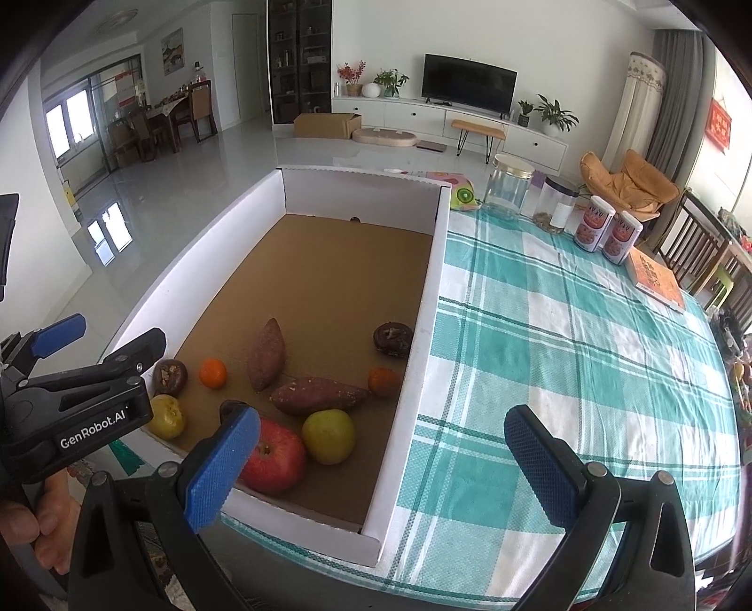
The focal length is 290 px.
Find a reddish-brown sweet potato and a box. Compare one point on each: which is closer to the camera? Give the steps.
Reddish-brown sweet potato: at (306, 395), depth ≈ 25.9 cm
Box: at (340, 126), depth ≈ 226.8 cm
Comparison: 25.9 < 226.8
Closer: reddish-brown sweet potato
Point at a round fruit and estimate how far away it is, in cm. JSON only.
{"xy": [330, 429], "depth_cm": 23.8}
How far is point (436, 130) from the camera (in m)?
2.30
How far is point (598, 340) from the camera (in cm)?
36.6
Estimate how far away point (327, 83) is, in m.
2.21
